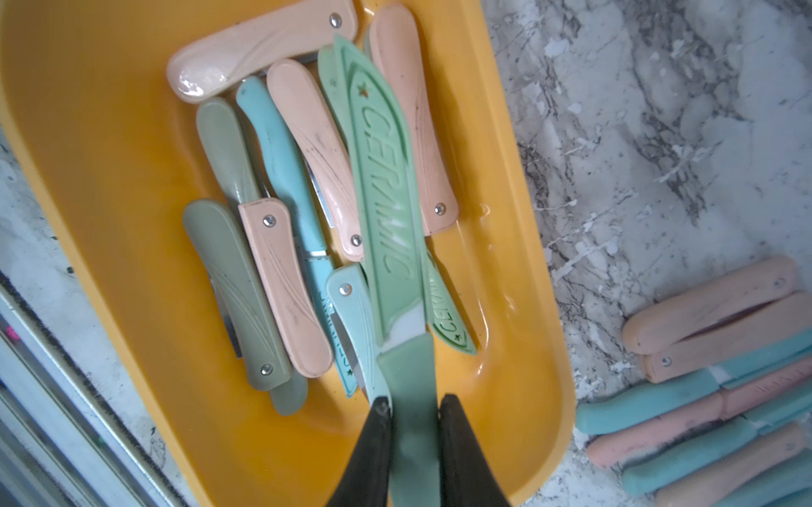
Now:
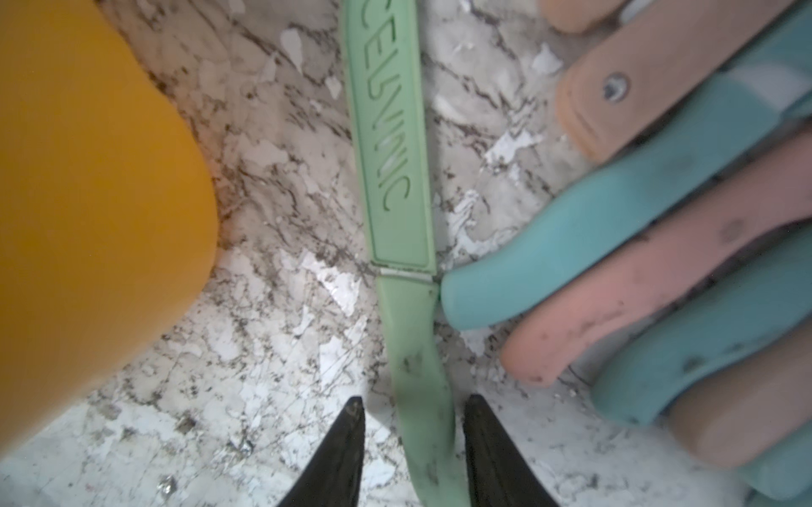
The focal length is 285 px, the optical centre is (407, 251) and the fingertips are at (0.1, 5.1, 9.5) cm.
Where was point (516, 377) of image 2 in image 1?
[593, 463]
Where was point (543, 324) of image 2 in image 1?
[613, 443]
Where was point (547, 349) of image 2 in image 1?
[616, 455]
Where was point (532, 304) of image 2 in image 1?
[611, 432]
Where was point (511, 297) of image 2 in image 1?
[604, 426]
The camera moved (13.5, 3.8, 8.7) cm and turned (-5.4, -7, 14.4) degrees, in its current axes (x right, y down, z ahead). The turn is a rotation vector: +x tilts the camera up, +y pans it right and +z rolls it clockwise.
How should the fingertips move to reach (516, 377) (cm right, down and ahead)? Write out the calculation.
In image 1: (593, 463)
Lens distortion: small
With the camera's turn undone = (593, 463) rotated by (5.4, 7, -14.4) degrees = (682, 385)
Shift in x = 682 − 516 = 166 px
Pixels from centre = 682 − 407 = 275 px
Depth = (focal length × move right − pixels from centre × move ahead) ÷ shift = (285 × 13.5 − 275 × 8.7) ÷ 166 = (3847.5 − 2392.5) ÷ 166 = 1455 ÷ 166 = 8.8 cm
Right of the camera ≈ 3.3 cm
Down from the camera ≈ 3.6 cm
Offset = (right, down, depth) − fingertips = (3.3, 3.6, 8.8) − (0.1, 5.1, 9.5) = (3.2, -1.5, -0.7) cm
Is that point where the fingertips would close? maybe
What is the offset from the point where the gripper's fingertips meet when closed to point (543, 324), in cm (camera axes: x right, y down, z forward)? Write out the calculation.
In image 1: (613, 443)
Lens distortion: small
With the camera's turn undone = (613, 443) rotated by (5.4, 7, -14.4) degrees = (701, 362)
Shift in x = 701 − 543 = 158 px
Pixels from centre = 701 − 407 = 294 px
Depth = (focal length × move right − pixels from centre × move ahead) ÷ shift = (285 × 13.5 − 294 × 8.7) ÷ 158 = (3847.5 − 2557.8) ÷ 158 = 1289.7 ÷ 158 = 8.2 cm
Right of the camera ≈ 3.9 cm
Down from the camera ≈ 1.9 cm
Offset = (right, down, depth) − fingertips = (3.9, 1.9, 8.2) − (0.1, 5.1, 9.5) = (3.8, -3.2, -1.3) cm
Is that point where the fingertips would close? no
